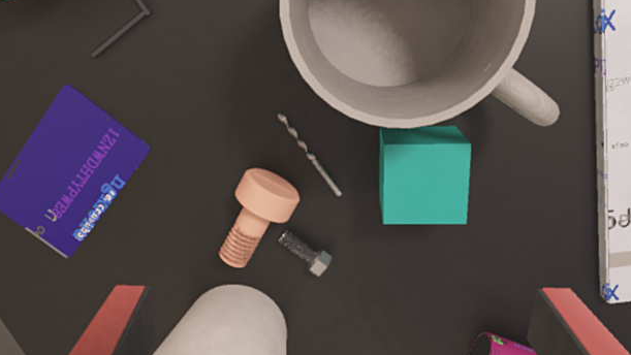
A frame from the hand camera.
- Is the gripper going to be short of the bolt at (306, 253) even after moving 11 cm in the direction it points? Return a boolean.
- true
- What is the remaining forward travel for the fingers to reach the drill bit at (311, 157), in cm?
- 15.7 cm more.
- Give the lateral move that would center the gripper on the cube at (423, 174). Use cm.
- About 4.4 cm to the right, I think.
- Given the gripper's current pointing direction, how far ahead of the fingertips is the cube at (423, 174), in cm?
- It's 11.8 cm.
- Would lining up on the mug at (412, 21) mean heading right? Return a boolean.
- true
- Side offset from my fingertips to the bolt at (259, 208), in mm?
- About 30 mm to the left, I think.
